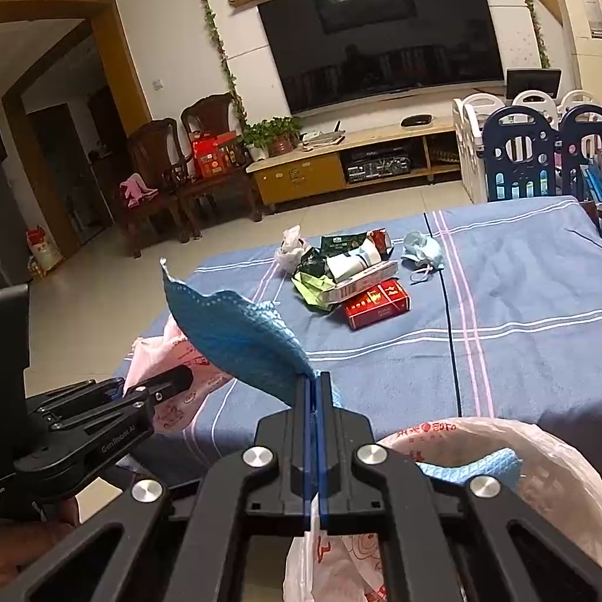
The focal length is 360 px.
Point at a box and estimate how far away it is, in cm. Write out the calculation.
Location: (386, 299)
Endpoints: (346, 313), (405, 292)
Size in the image = sqrt((405 - 346)^2 + (313 - 292)^2) = 63 px
True size ≈ 9.2 cm
Depth = focal length * true size / size in the image = 360 * 9.2 / 63 = 52.6 cm
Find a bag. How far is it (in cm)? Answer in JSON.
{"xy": [334, 586], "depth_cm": 27.4}
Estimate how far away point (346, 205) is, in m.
2.38
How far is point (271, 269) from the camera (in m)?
0.75
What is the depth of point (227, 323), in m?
0.12
